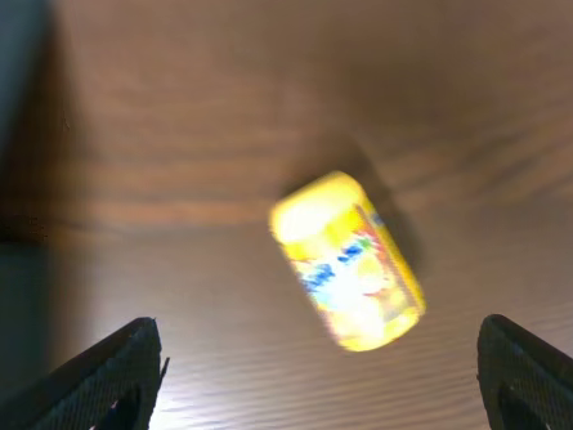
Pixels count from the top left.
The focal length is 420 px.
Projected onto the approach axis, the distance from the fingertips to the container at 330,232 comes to 12.5 cm.
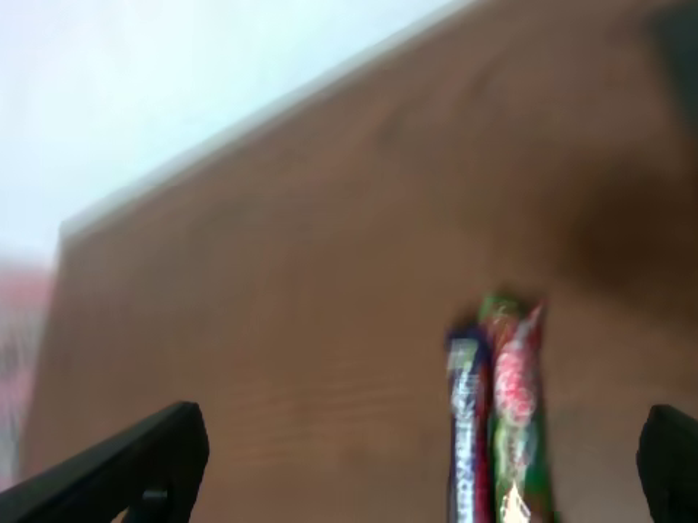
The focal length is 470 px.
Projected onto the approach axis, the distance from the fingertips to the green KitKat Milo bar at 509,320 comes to 17.0 cm.
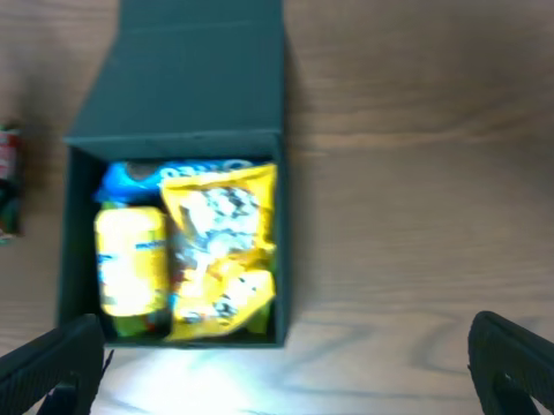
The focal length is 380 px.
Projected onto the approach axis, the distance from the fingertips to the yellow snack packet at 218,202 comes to 23.9 cm.
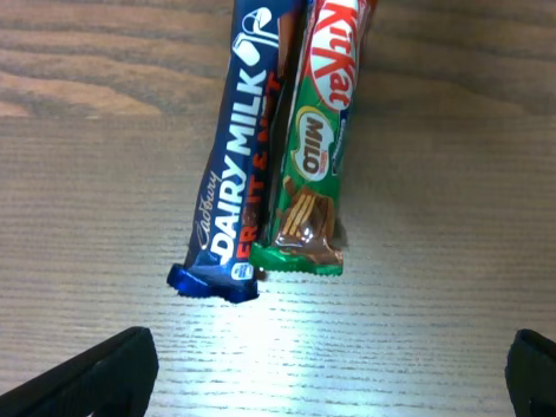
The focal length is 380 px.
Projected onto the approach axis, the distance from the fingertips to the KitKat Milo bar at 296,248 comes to 6.1 cm.
